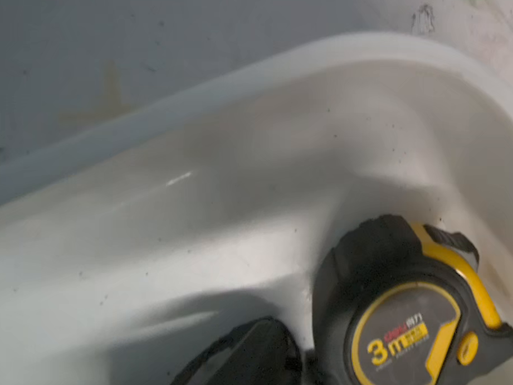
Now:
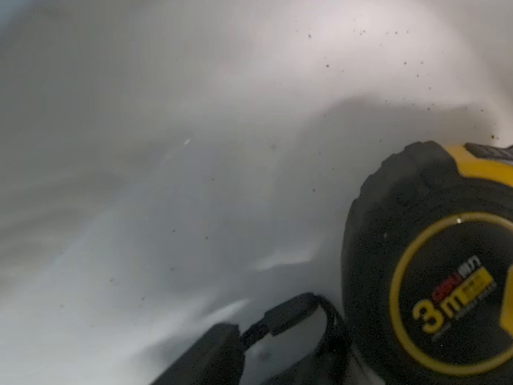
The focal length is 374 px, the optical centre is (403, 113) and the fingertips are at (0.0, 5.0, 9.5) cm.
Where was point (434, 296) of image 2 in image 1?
[385, 338]
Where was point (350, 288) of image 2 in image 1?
[322, 319]
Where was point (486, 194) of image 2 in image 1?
[437, 272]
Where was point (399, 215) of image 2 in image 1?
[375, 274]
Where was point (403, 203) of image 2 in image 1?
[380, 266]
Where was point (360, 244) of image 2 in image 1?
[341, 289]
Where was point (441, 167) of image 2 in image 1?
[410, 245]
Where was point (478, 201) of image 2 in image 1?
[431, 275]
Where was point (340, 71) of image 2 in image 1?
[343, 142]
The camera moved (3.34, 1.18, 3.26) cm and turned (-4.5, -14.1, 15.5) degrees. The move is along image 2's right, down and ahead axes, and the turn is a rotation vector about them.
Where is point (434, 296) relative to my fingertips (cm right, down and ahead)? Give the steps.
In image 1: (385, 338)
Lens distortion: small
Corrected for the turn = (385, 338) rotated by (4.5, 14.1, -15.5) degrees = (533, 292)
Shift in x = 533 - 434 = 99 px
Pixels from centre = 533 - 403 = 130 px
Depth = (focal length × move right - pixels from centre × move ahead) / shift = (374 × 3.34 - 130 × 3.26) / 99 = (1249.16 - 423.8) / 99 = 825.36 / 99 = 8.3 cm
Right of the camera ≈ 0.7 cm
Down from the camera ≈ 3.8 cm
Offset = (right, down, depth) - fingertips = (0.7, 3.8, 8.3) - (0.0, 5.0, 9.5) = (0.7, -1.2, -1.2) cm
Is that point where the fingertips would close? maybe
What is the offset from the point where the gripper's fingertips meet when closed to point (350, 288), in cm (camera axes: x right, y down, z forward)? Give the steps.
In image 1: (322, 319)
Lens distortion: small
Corrected for the turn = (322, 319) rotated by (4.5, 14.1, -15.5) degrees = (467, 283)
Shift in x = 467 - 350 = 117 px
Pixels from centre = 467 - 403 = 64 px
Depth = (focal length × move right - pixels from centre × move ahead) / shift = (374 × 3.34 - 64 × 3.26) / 117 = (1249.16 - 208.64) / 117 = 1040.52 / 117 = 8.9 cm
Right of the camera ≈ -1.3 cm
Down from the camera ≈ 3.9 cm
Offset = (right, down, depth) - fingertips = (-1.3, 3.9, 8.9) - (0.0, 5.0, 9.5) = (-1.3, -1.1, -0.6) cm
Is that point where the fingertips would close? maybe
